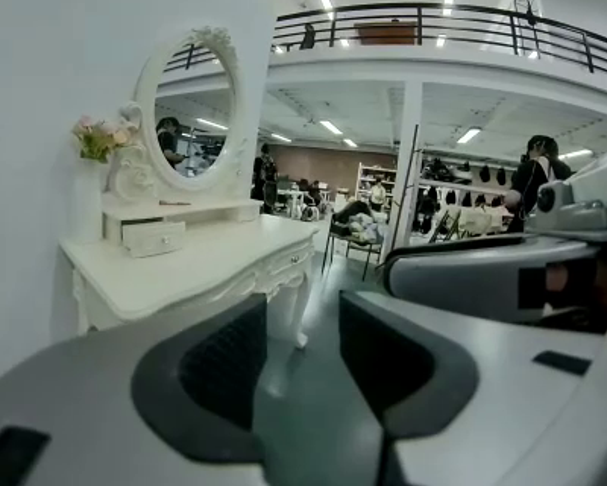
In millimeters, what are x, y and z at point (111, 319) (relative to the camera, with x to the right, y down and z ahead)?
(-398, 183, 409)

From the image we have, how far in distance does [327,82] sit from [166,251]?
3.221 metres

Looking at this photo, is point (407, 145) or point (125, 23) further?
point (407, 145)

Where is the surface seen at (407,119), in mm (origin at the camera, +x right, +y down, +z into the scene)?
(1313, -1478, 2396)

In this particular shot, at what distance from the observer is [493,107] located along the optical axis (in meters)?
2.580

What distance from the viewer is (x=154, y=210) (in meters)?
0.668

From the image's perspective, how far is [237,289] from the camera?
66.1 cm

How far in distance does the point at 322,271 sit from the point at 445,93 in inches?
114.05

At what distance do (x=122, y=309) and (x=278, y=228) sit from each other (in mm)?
778

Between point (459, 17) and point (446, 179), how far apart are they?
7.813ft

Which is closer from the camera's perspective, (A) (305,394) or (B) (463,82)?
(A) (305,394)

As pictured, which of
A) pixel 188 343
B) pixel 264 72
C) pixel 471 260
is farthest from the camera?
pixel 264 72

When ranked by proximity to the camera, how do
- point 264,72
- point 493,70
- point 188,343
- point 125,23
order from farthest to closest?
point 493,70 → point 264,72 → point 125,23 → point 188,343

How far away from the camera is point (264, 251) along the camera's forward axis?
30.32 inches

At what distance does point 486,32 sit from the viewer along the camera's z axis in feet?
5.686

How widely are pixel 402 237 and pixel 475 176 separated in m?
1.606

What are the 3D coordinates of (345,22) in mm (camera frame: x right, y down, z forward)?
(659, -3289, 2406)

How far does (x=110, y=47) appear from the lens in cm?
39.6

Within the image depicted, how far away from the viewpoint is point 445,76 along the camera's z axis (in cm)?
201.6

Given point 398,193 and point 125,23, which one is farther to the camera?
point 398,193

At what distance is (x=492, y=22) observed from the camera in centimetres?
161.7

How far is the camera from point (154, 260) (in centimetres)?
54.8

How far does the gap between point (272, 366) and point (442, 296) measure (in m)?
1.378
